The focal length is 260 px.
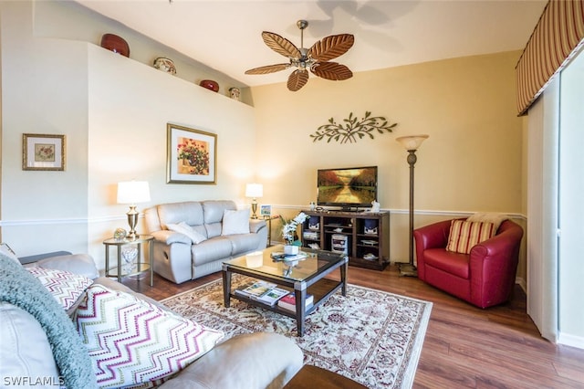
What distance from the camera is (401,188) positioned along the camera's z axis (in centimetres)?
404

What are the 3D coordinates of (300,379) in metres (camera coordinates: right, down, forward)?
(0.03, 0.56, 0.79)

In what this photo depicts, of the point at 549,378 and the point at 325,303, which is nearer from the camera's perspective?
the point at 549,378

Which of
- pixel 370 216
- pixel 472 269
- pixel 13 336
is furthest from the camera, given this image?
pixel 370 216

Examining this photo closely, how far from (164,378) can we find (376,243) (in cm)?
345

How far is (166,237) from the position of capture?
3035 mm

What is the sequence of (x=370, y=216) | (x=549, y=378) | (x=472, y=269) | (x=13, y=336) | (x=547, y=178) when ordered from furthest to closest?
(x=370, y=216), (x=472, y=269), (x=547, y=178), (x=549, y=378), (x=13, y=336)

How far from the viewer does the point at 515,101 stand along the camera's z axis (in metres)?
3.35

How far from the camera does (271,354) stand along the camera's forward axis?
900mm

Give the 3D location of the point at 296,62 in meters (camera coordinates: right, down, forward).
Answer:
(0.04, -1.37, 2.72)

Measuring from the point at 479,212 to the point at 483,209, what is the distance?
9 centimetres

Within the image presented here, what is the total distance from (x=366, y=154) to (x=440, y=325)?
2.71 meters

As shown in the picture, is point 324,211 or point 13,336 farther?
point 324,211

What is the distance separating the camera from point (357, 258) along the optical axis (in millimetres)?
3926

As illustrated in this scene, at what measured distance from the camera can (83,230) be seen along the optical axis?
3.07 m

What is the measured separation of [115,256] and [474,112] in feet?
16.8

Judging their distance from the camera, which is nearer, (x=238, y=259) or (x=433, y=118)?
(x=238, y=259)

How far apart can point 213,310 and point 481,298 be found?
2546mm

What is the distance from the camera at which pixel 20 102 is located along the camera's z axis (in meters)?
2.77

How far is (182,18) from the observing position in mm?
3055

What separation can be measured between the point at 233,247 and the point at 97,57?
2.84m

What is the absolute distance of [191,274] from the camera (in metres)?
3.21

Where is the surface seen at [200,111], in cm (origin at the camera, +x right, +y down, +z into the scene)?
(-152, -137, 433)
